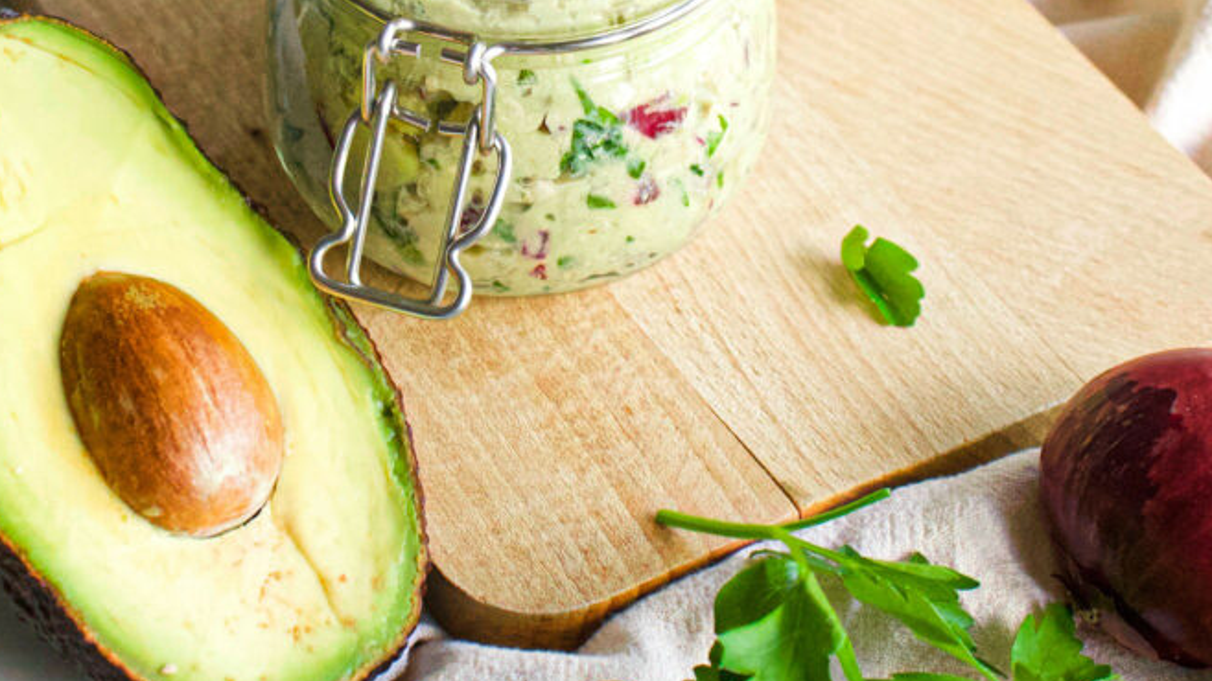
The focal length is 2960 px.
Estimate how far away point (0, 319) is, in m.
0.39
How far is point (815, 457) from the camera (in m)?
0.43
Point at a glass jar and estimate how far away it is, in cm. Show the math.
Position in the image: (514, 76)
Endpoints: (273, 137), (774, 8)
Size in pixels = sqrt((774 - 273)^2 + (137 - 8)^2) = 517 px
Real size: about 7.4 cm
Depth = focal length * real size / size in pixels = 2960 * 7.4 / 517 = 42.4 cm
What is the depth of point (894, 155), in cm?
48.0
